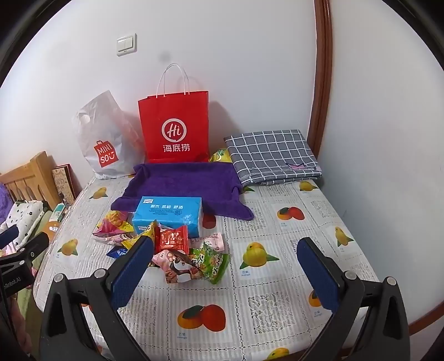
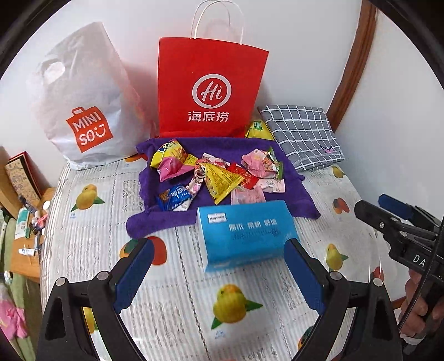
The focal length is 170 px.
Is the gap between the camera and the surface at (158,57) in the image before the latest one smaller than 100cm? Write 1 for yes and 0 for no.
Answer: 1
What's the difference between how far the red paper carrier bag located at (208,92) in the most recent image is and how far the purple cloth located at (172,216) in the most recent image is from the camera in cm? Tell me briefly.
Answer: Roughly 5.0cm farther from the camera.
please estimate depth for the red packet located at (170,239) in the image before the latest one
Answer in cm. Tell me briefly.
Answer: Around 30.5cm.
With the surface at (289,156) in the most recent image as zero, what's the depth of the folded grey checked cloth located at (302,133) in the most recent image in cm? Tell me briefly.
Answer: Roughly 6.9cm farther from the camera.
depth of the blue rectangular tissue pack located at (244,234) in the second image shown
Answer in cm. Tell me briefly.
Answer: Around 23.4cm.
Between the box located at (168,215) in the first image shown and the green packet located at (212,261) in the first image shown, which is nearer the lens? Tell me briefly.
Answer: The green packet, I think.
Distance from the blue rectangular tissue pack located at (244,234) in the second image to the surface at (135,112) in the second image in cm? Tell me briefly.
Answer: Straight line: 32.1cm.
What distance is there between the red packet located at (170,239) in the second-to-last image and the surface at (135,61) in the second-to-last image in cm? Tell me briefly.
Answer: About 65.3cm.
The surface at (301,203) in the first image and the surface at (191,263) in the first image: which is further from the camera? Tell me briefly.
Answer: the surface at (301,203) in the first image
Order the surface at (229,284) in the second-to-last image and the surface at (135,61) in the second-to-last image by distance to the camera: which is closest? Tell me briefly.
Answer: The surface at (229,284) in the second-to-last image is closer to the camera.
